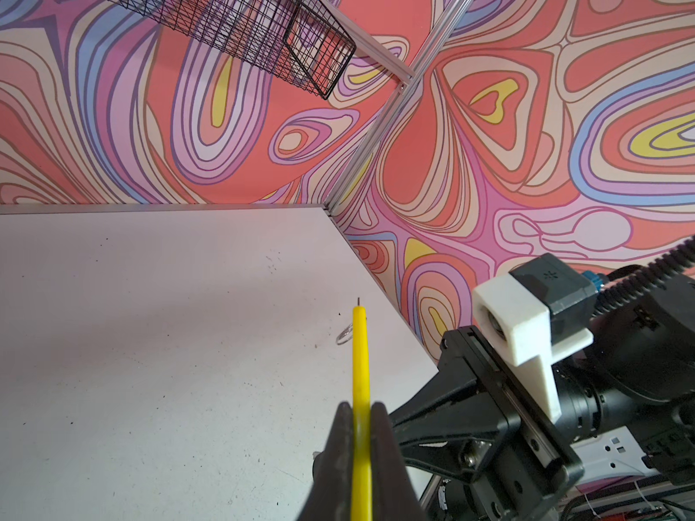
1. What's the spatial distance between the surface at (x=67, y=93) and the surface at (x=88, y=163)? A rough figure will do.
114 mm
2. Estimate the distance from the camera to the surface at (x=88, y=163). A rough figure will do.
518 mm
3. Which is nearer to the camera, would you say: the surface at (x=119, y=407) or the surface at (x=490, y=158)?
the surface at (x=119, y=407)
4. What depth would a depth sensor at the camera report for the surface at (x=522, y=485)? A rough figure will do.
165 mm
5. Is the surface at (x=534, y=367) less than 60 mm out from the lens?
no
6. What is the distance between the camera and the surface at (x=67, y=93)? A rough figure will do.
438 mm
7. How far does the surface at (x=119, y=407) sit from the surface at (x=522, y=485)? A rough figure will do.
460 mm
